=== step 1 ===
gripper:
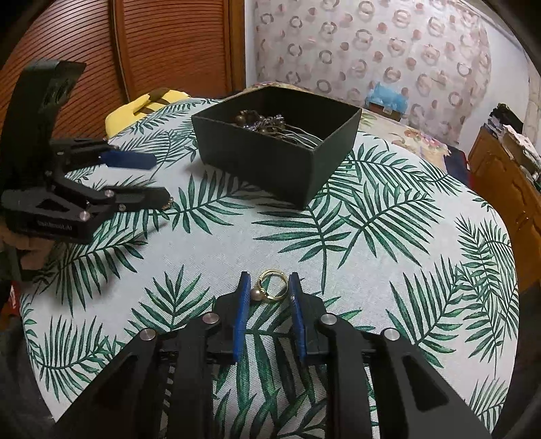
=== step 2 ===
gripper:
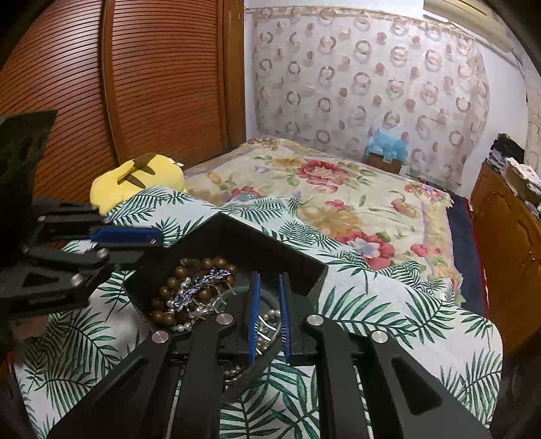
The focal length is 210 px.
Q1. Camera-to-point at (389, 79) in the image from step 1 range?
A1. ~126.9 centimeters

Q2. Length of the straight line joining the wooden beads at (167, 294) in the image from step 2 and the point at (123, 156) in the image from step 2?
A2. ~83.9 centimeters

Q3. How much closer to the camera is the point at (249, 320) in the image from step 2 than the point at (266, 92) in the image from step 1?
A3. 14.6 centimeters

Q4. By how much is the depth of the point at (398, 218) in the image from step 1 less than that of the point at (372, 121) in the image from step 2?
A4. 135.4 centimeters

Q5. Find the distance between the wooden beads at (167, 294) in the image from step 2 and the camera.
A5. ~17.7 centimeters

